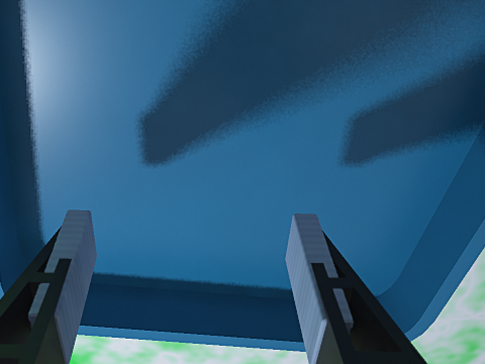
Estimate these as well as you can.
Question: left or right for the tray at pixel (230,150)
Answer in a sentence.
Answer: The side of the gripper that the tray is on is the right.

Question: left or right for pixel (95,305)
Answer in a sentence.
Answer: The side of the gripper that pixel (95,305) is on is the left.

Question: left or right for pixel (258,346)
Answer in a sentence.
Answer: The side of the gripper that pixel (258,346) is on is the right.

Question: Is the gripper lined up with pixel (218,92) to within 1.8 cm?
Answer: No

